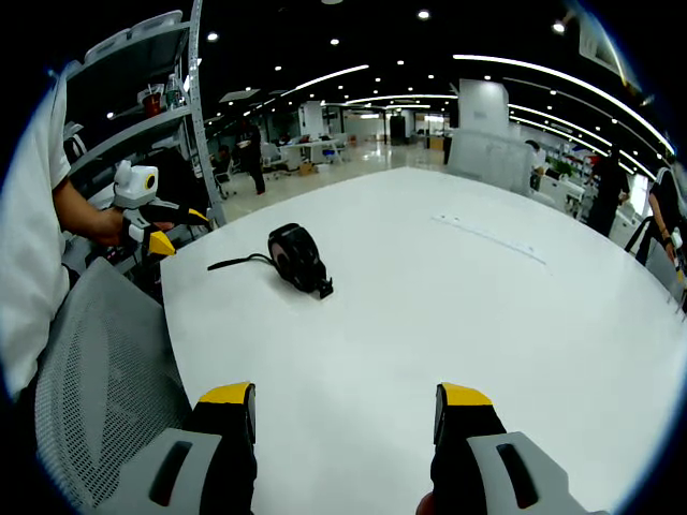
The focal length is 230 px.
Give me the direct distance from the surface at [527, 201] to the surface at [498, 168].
~367 millimeters
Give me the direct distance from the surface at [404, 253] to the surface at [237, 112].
~6625 millimeters
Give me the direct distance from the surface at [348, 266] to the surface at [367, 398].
~222 millimeters
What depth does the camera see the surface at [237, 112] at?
~4461 millimeters
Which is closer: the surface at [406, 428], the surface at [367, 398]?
the surface at [406, 428]
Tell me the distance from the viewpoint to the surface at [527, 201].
~573 millimeters
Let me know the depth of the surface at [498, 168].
~825 millimeters
